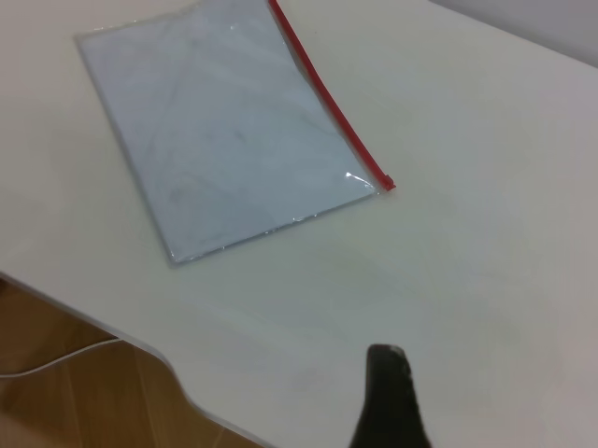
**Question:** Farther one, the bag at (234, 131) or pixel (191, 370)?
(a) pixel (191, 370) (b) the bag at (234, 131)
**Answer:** b

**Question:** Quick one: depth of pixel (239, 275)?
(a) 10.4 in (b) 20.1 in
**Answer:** b

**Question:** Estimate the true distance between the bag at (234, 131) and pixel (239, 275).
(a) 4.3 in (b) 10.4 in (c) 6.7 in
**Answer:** c

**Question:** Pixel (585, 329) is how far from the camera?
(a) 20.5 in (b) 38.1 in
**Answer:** a

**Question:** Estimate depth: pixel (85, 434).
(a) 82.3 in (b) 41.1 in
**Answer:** b

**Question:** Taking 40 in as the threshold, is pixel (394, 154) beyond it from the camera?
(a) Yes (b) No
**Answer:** b

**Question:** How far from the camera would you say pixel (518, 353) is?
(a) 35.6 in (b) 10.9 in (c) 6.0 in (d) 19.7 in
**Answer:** d

